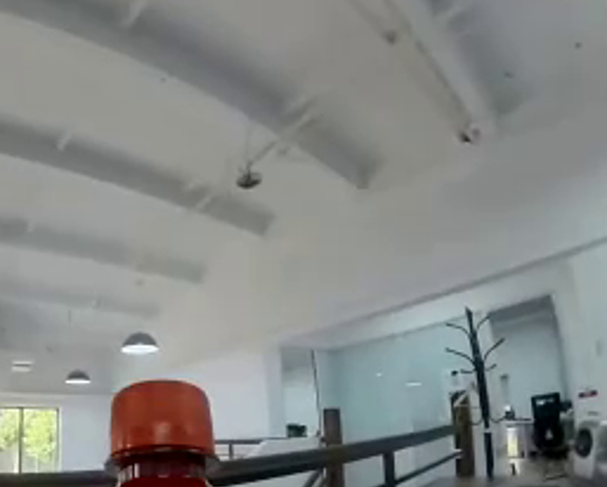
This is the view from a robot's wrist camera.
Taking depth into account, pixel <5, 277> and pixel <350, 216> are 4.97 m apart.
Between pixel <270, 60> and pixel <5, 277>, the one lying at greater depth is pixel <5, 277>.
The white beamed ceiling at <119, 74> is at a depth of 2.70 m.
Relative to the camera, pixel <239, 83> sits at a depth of 3.11 m.
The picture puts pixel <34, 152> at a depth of 2.86 m.
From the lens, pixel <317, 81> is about 3.27 m away.
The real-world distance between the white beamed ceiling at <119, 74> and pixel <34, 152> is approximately 1.15 m.
